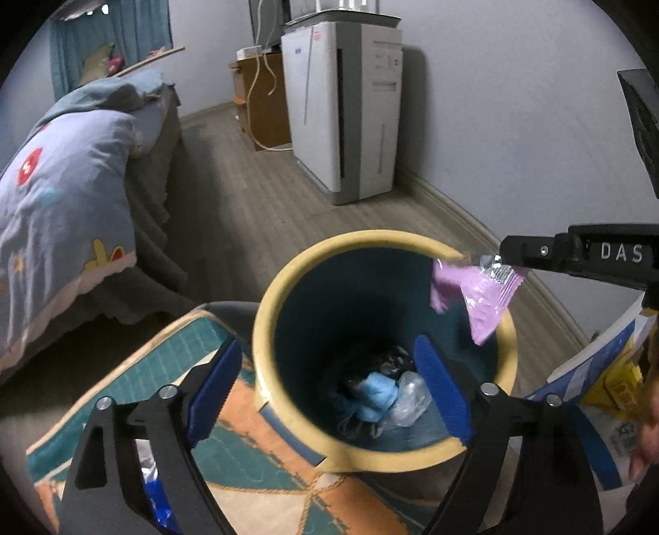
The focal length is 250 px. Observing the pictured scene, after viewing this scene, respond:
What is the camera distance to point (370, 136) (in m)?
0.66

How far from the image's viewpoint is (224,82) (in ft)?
6.37

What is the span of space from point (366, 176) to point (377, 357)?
563mm

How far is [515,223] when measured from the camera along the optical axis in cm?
50.0

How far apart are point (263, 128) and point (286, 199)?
0.55 metres

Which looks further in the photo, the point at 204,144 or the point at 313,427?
the point at 204,144

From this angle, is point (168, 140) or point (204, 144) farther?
point (204, 144)

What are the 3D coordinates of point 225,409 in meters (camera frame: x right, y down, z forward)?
(-0.098, 0.129, 0.198)

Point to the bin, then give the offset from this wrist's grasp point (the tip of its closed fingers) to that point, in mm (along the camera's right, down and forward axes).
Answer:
(264, 329), offset (-60, 18, 92)

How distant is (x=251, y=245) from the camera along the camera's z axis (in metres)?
0.69

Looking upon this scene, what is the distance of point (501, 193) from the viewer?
50.5cm

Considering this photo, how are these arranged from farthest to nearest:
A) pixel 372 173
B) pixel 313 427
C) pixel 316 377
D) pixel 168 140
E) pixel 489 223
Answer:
pixel 168 140, pixel 372 173, pixel 489 223, pixel 316 377, pixel 313 427

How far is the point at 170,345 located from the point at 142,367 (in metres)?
0.05

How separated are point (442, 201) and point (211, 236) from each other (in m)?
0.73

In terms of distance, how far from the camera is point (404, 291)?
0.35 metres

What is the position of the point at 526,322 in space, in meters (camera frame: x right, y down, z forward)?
(0.494, 0.125, 0.487)

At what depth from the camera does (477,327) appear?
0.15 meters

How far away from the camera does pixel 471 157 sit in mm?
543

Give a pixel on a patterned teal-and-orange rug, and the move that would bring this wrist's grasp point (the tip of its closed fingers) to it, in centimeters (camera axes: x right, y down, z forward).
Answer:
(264,465), offset (-5.6, 13.2, 3.6)
